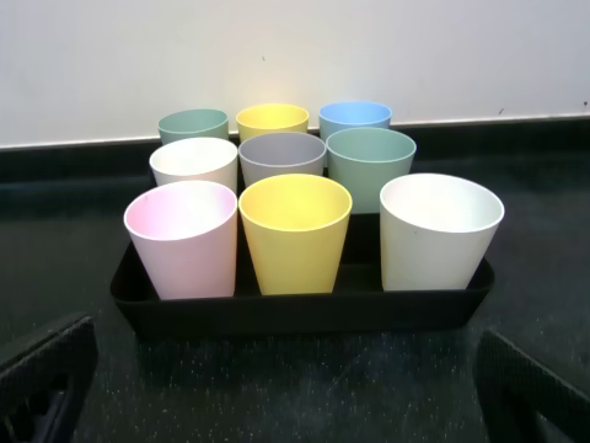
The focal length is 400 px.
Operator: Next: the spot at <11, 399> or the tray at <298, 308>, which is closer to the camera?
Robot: The spot at <11, 399>
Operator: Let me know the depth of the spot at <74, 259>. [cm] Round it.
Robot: ~38cm
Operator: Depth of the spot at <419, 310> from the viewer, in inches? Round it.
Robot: ~11in
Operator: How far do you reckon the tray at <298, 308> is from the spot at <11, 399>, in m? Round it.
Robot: ~0.22m
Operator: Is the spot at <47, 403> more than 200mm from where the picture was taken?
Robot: No
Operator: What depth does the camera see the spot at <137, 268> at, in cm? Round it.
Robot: ~32cm
